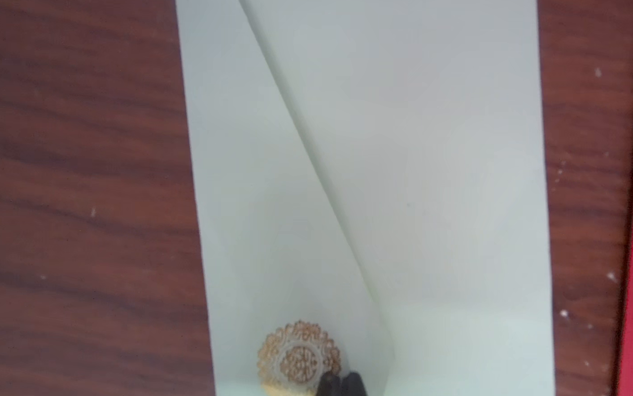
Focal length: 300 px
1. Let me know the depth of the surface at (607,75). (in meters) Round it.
I'd say 0.09 m.
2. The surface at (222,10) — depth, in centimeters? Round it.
Maybe 9 cm.
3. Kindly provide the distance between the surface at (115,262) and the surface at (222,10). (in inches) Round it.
Approximately 3 in.
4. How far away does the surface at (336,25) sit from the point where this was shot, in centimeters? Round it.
9 cm, roughly.
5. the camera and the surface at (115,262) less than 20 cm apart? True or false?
true
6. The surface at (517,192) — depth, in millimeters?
94 mm, roughly.
